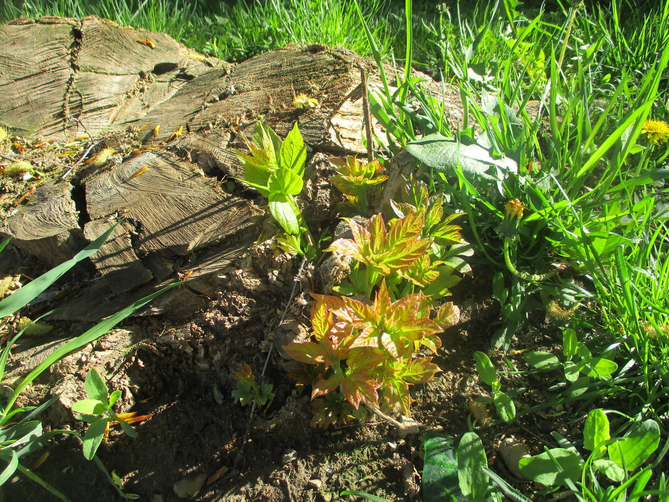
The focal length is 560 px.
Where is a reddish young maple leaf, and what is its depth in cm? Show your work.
Location: (384, 242)
Edge pixels: (326, 250), (427, 239)
Span in the image = √((427 - 326)² + (250 - 239)²) = 102 px
Physical span ≈ 8.1 cm
Distance from the camera = focal length × physical span / span in the image = 560 × 8.1 / 102 = 44.5 cm
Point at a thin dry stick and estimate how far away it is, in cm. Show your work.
Location: (263, 375)
Edge pixels: (213, 487), (305, 256)
Span in the image = √((305 - 213)² + (487 - 256)²) = 249 px
Physical span ≈ 20.5 cm
Distance from the camera = focal length × physical span / span in the image = 560 × 20.5 / 249 = 46.1 cm
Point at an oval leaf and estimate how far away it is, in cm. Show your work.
Location: (552, 467)
Edge pixels: (520, 469), (582, 464)
Span in the image = √((582 - 520)² + (469 - 464)²) = 62 px
Physical span ≈ 4.4 cm
Distance from the camera = focal length × physical span / span in the image = 560 × 4.4 / 62 = 39.7 cm
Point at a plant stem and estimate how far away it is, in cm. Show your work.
Location: (522, 274)
Edge pixels: (503, 254), (549, 278)
Span in the image = √((549 - 503)² + (278 - 254)²) = 52 px
Physical span ≈ 4.3 cm
Distance from the camera = focal length × physical span / span in the image = 560 × 4.3 / 52 = 46.3 cm
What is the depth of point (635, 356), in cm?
45.0
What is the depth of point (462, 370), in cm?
49.7
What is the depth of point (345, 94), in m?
0.649
